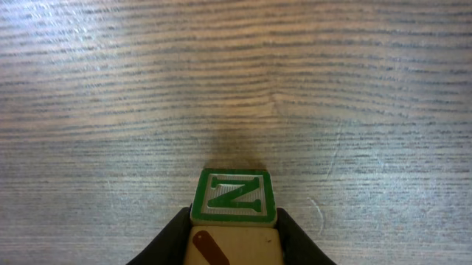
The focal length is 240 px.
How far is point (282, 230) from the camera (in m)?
0.076
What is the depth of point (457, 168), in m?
0.102
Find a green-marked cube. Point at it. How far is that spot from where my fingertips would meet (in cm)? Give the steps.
Where the fingertips would meet: at (232, 219), depth ≈ 9.5 cm
Green-marked cube: at (233, 202), depth ≈ 8.5 cm
Ahead = object depth − fingertip depth = 8.5 − 9.5 = -1.0 cm
Right of the fingertips ≈ 0.0 cm
Down from the fingertips ≈ -1.0 cm
Straight-line distance = √(ahead² + right² + down²) = √((-1.0)² + 0.0² + (-1.0)²) = 1.4 cm
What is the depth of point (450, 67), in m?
0.084
